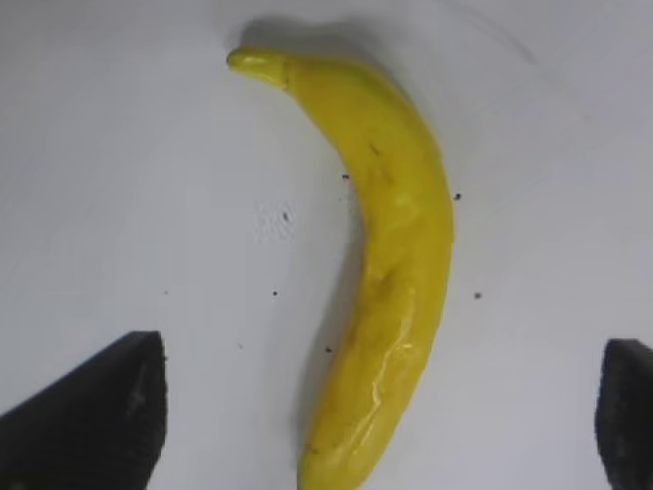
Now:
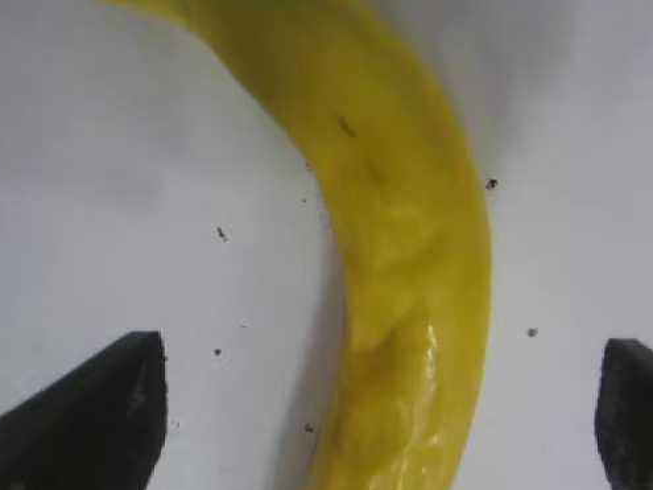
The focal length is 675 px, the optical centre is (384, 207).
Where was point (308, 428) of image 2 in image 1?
[327, 349]
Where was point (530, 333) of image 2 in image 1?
[476, 296]
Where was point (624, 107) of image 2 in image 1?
[540, 157]
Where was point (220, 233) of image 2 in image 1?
[284, 215]
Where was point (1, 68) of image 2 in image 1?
[167, 105]
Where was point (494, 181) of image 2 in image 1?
[459, 195]
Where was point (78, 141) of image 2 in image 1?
[207, 152]
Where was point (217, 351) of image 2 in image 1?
[276, 292]
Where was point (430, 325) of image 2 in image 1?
[413, 268]
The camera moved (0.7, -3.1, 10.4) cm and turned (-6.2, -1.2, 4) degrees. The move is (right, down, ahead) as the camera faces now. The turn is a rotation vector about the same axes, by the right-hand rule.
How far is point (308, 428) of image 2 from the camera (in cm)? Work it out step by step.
In image 1: (327, 349)
Lens distortion: small
Without the rotation = (327, 349) rotated by (6.2, 1.2, -4) degrees = (349, 277)
Shift in y = 277 - 428 = -151 px
Pixels from centre = 277 - 207 = 70 px
Depth = (focal length * move down - pixels from centre * move ahead) / shift = (675 * (-3.1) - 70 * 10.4) / (-151) = (-2092.5 - 728) / (-151) = -2820.5 / (-151) = 18.7 cm
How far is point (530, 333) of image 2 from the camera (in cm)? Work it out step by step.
In image 1: (476, 296)
Lens distortion: small
Without the rotation = (476, 296) rotated by (6.2, 1.2, -4) degrees = (493, 216)
Shift in y = 216 - 333 = -117 px
Pixels from centre = 216 - 207 = 9 px
Depth = (focal length * move down - pixels from centre * move ahead) / shift = (675 * (-3.1) - 9 * 10.4) / (-117) = (-2092.5 - 93.6) / (-117) = -2186.1 / (-117) = 18.7 cm
